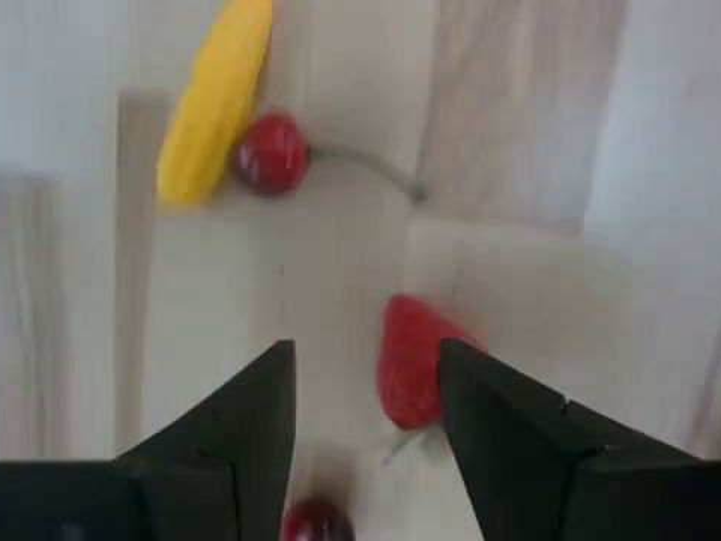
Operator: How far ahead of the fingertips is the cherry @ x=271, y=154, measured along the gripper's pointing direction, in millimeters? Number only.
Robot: 37
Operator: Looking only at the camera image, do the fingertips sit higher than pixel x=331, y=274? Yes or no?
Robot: No.
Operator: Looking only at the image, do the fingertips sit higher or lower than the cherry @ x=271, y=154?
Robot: Lower.
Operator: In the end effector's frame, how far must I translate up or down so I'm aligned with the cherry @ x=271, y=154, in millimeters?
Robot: up 40
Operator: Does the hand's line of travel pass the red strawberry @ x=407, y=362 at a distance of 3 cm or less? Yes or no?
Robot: Yes.
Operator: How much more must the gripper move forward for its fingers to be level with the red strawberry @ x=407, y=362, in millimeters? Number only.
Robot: 20
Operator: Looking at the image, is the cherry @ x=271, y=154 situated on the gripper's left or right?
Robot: left
